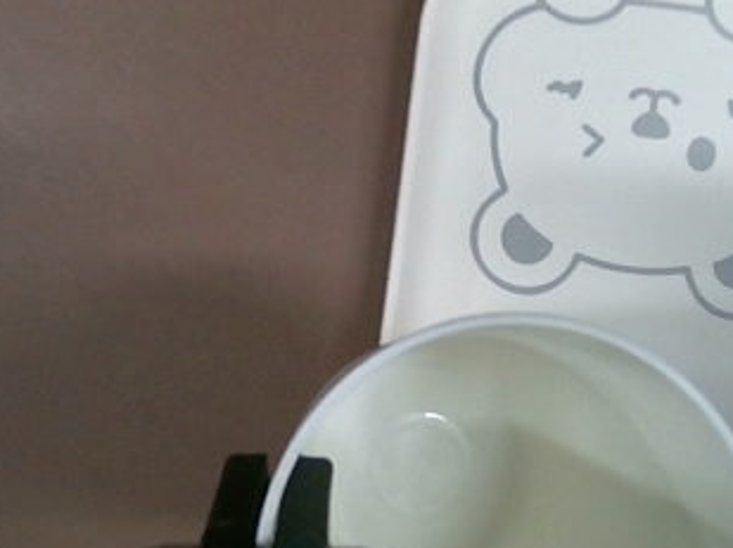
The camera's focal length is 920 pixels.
Prompt: Can you tell how far the spot at pixel x=710, y=437 is from the camera? Roughly is fine.
Response: I'd say 0.16 m.

Prompt: Camera distance of the spot at pixel x=674, y=466? Roughly is fine.
Response: Roughly 0.17 m.

Prompt: Please report the distance between the lens and the spot at pixel x=321, y=539. Roughly is fine.
Response: Roughly 0.14 m.

Prompt: Give me the range from the camera to the spot at pixel x=309, y=326. Roughly is fine.
Response: The depth is 0.27 m.

Prompt: Between the spot at pixel x=321, y=539 and the spot at pixel x=674, y=466, what's the distance? Roughly is fine.
Response: 0.07 m

Prompt: What is the true 3D distance from the spot at pixel x=489, y=330 to the spot at pixel x=700, y=300? Roughly is fine.
Response: Estimated: 0.11 m.

Prompt: depth from camera for the spot at pixel x=700, y=300
Roughly is fine.
Response: It's roughly 0.27 m from the lens.

Prompt: How far is it from the spot at pixel x=710, y=437 over to the spot at pixel x=421, y=501? Roughly is fine.
Response: My estimate is 0.07 m.

